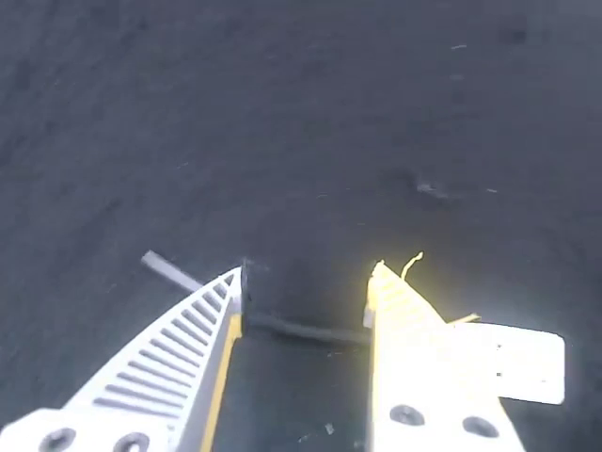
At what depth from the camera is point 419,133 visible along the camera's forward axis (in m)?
0.218

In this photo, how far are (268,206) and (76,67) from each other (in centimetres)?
10.3

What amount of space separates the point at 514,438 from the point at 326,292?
0.385 ft

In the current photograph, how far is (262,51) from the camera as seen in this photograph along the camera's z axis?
0.209 meters

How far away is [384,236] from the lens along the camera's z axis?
19.9 cm

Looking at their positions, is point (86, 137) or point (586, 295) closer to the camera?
point (86, 137)

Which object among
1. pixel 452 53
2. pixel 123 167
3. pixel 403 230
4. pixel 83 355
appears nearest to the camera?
pixel 83 355

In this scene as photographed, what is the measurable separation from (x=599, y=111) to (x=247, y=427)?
25.9 cm

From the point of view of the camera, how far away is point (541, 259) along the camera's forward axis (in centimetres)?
21.5

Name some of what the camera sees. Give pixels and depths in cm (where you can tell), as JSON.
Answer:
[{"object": "cord", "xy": [301, 328]}, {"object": "block", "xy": [513, 363], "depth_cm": 19.5}]

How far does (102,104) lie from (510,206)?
0.659 ft

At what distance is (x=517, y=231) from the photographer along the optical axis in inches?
8.52

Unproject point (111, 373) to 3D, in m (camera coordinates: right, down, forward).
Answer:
(-0.035, 0.030, 0.085)

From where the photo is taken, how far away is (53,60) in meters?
0.185

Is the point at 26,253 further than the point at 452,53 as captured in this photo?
No

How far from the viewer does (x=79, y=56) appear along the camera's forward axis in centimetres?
18.8

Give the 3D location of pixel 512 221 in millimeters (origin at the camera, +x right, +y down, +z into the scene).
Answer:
(112, 1, 217)

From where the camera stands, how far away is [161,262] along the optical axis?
6.87 inches
